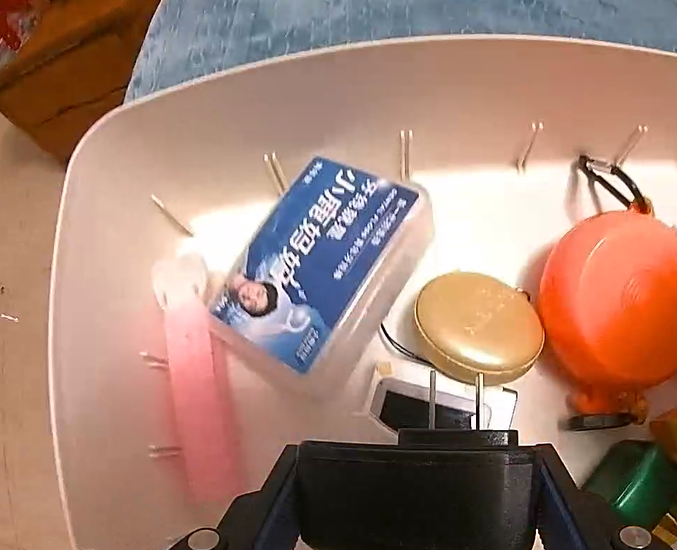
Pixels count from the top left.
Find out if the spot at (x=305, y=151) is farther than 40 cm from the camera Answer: Nope.
